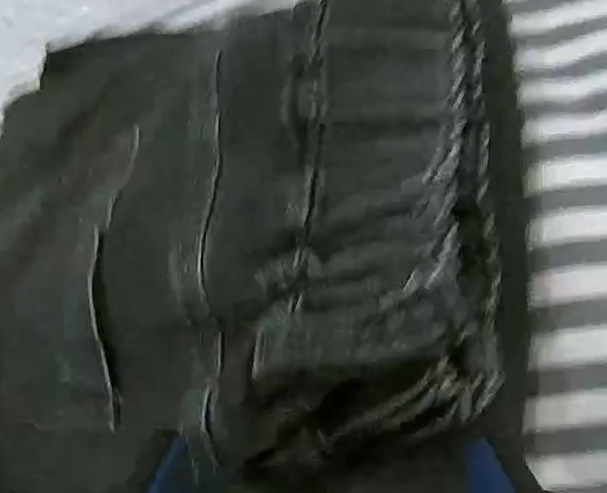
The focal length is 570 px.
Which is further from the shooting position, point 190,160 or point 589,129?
point 190,160

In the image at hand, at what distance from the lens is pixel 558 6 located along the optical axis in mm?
195

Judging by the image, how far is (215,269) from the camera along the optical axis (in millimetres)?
182

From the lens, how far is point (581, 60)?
182mm

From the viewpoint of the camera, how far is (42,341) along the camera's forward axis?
8.71 inches

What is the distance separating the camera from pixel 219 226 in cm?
18.8

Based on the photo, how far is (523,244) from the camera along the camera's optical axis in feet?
0.538

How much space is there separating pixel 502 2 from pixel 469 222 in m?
0.109

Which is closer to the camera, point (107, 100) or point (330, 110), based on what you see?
point (330, 110)

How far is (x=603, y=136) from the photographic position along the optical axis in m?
0.168

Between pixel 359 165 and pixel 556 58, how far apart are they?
88 mm

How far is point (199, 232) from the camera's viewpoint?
0.192m

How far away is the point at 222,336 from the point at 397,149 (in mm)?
78

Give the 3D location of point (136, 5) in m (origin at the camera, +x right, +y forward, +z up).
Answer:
(-0.110, 0.342, 0.159)

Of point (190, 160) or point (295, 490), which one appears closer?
point (295, 490)

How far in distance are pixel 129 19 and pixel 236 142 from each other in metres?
0.195

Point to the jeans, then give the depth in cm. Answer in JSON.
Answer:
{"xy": [166, 268], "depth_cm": 19.7}

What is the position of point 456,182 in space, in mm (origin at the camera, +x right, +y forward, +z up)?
(43, 157, 18)
